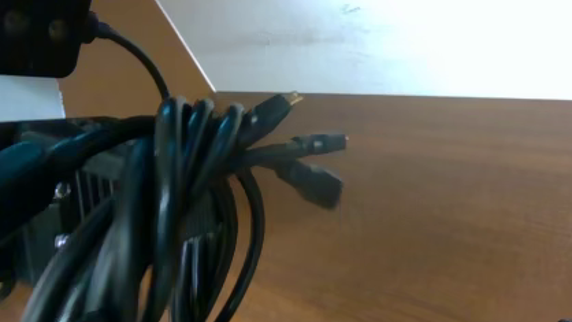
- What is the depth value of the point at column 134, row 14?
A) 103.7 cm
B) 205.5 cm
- A
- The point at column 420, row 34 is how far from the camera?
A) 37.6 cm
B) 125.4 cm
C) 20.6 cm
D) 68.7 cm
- D
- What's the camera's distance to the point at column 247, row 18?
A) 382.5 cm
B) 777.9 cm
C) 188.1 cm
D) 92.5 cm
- D
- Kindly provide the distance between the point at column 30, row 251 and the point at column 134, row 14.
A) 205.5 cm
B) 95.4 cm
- B
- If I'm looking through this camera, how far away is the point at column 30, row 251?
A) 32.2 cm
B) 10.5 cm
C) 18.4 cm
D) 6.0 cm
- C
